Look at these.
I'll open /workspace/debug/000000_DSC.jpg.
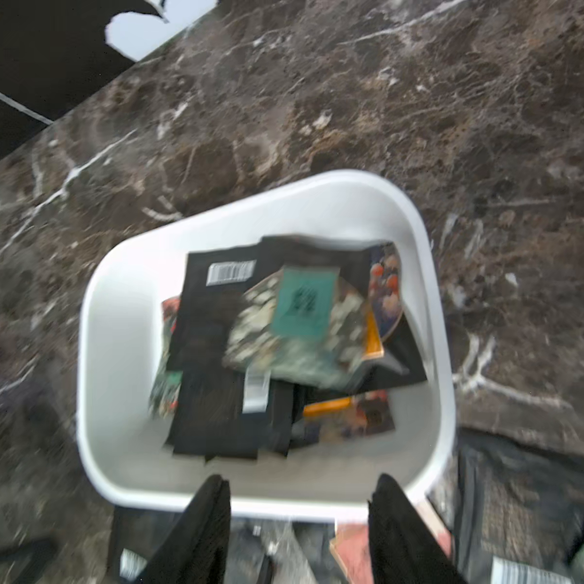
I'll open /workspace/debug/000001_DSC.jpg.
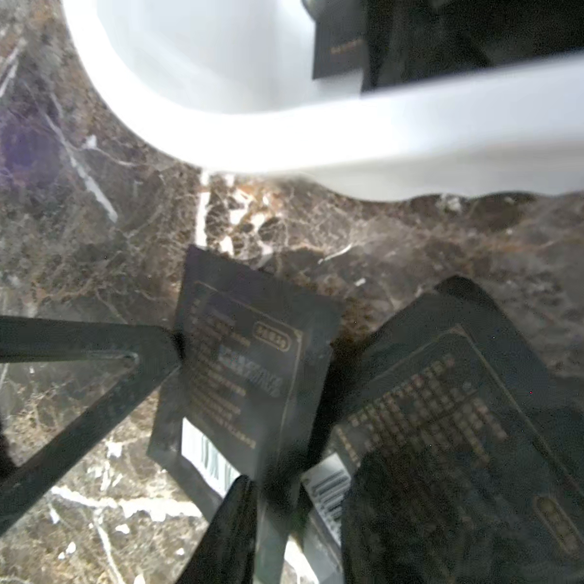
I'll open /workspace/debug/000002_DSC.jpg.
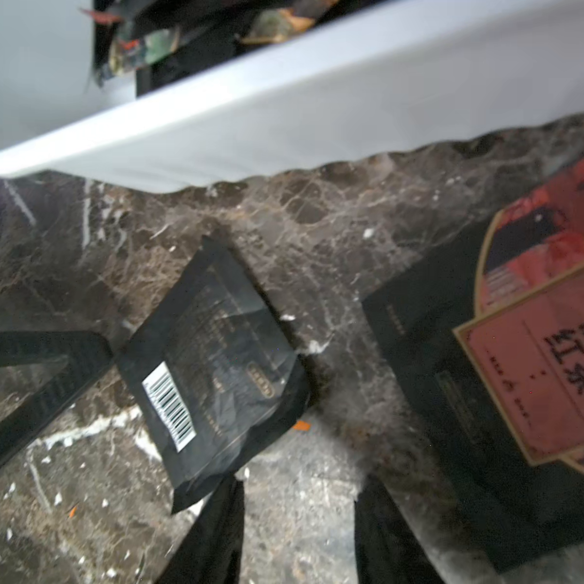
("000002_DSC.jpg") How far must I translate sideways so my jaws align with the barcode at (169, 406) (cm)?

left 5.8

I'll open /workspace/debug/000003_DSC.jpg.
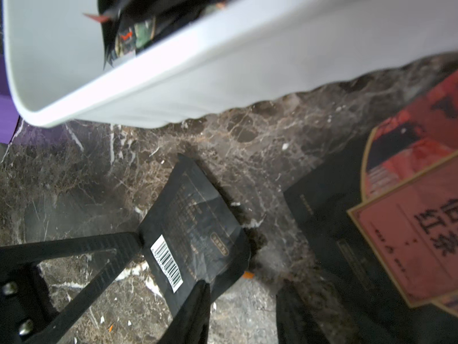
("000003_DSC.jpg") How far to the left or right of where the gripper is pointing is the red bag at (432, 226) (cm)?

right 6.9

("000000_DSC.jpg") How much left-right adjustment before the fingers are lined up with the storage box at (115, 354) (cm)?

left 14.2

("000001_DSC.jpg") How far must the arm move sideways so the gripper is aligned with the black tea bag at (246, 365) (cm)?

left 1.8

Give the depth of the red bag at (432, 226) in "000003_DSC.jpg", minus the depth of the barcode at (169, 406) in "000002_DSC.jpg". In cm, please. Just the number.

-8.1

